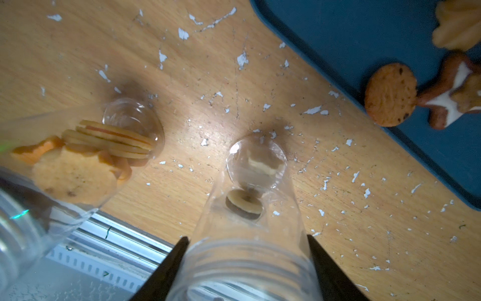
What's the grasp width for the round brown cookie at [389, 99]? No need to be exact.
4 cm
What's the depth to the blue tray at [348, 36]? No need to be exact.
12 cm
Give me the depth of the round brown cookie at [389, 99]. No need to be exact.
12 cm
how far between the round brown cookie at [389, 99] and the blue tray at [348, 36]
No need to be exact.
5 cm
